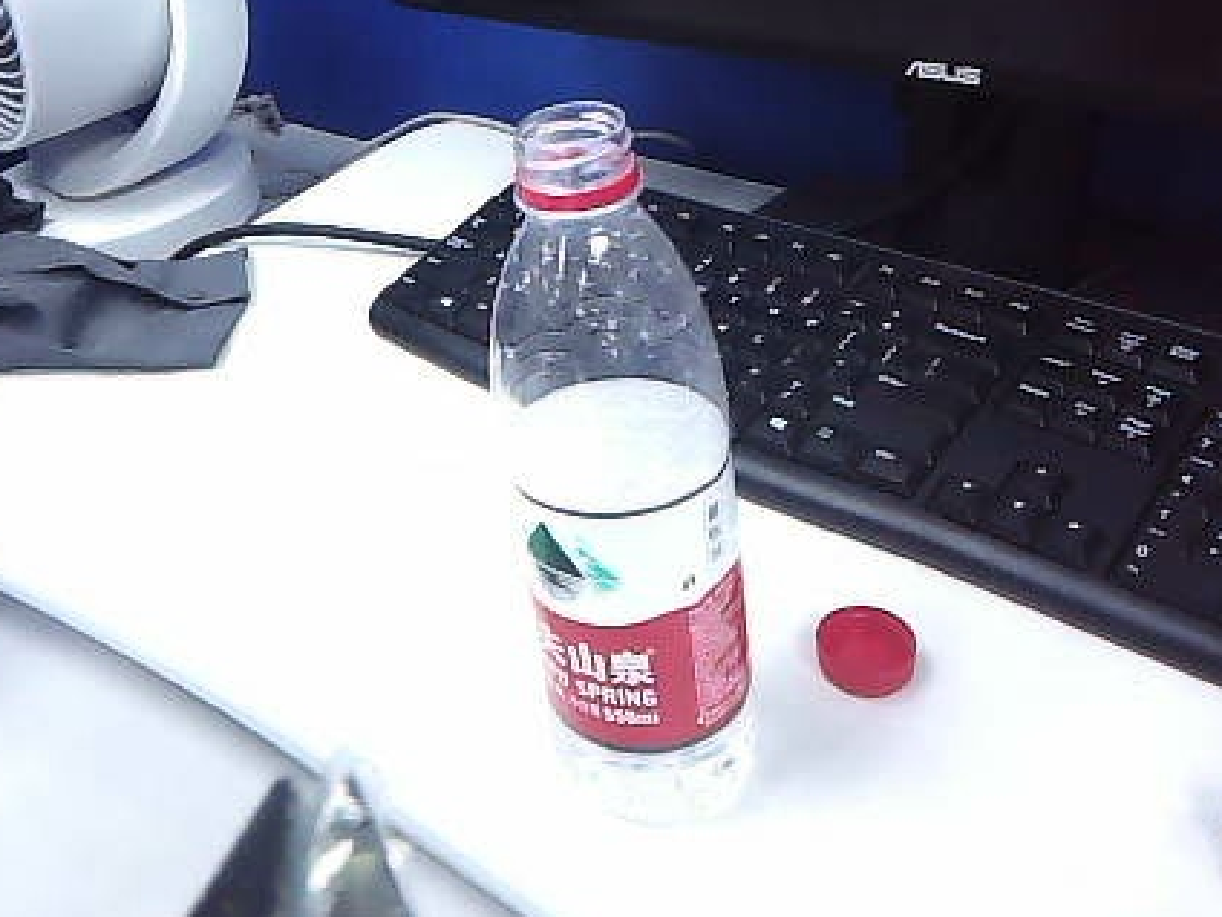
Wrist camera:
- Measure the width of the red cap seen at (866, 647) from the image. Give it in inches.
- About 1.3 inches.
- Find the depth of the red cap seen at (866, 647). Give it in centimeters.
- Around 44.3 centimeters.
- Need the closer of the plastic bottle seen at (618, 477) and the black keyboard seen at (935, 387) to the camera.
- That would be the plastic bottle.
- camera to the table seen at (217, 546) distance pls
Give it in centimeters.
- Around 55.0 centimeters.
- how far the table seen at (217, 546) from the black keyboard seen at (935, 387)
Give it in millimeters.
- About 301 millimeters.
